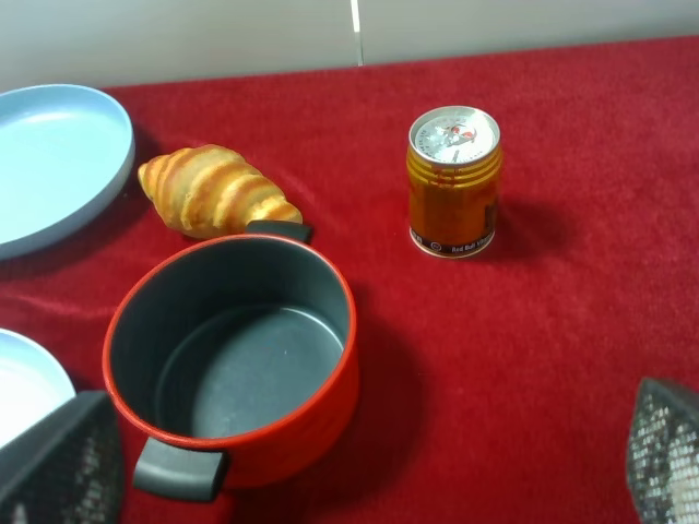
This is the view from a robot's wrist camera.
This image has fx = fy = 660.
gripper aperture needed for the can? Reply in plain English. Answer: Something like 2.4 inches.
How long is the can in reality? Reply in plain English. Answer: 4.2 inches or so.
